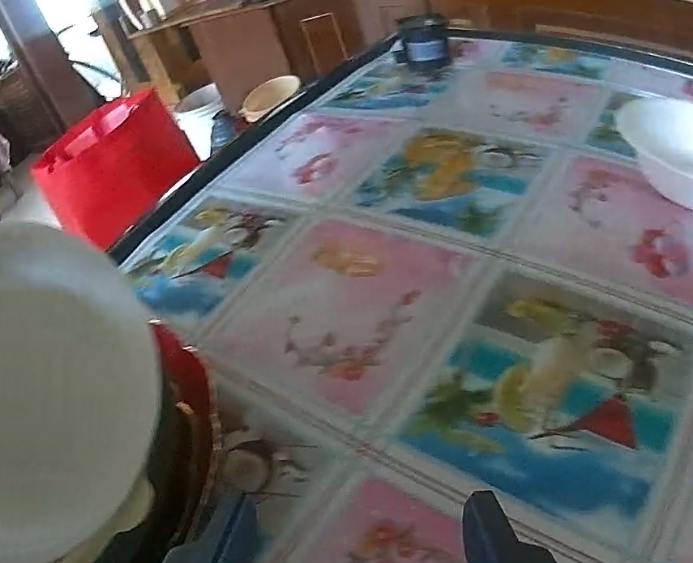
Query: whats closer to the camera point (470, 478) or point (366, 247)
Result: Point (470, 478).
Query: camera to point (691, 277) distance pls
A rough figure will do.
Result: 10 inches.
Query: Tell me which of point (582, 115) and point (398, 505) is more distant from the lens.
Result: Point (582, 115).
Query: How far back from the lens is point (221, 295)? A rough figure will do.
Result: 14 inches.
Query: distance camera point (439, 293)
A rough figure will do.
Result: 11 inches.
